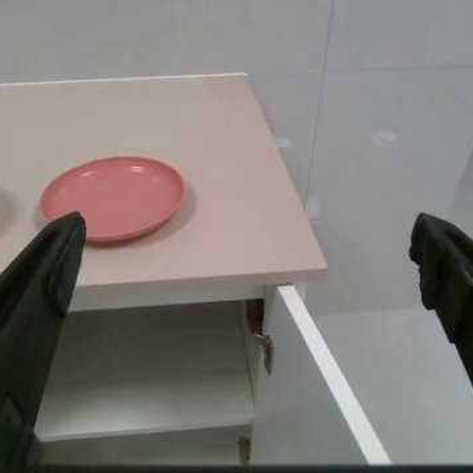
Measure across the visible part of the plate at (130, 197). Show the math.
Physical size ~ 16.5 cm
Edge pixels: (41, 203), (183, 194)
Apparent size = sqrt((183 - 41)**2 + (203 - 194)**2) = 142 px
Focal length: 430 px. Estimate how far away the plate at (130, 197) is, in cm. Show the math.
Depth = focal length * physical size / apparent size = 430 * 16.5 / 142 = 50.0 cm
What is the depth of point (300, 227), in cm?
47.0
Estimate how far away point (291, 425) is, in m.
0.464
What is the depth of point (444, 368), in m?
1.153
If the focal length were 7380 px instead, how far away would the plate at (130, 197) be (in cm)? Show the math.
Depth = focal length * physical size / apparent size = 7380 * 16.5 / 142 = 857.5 cm
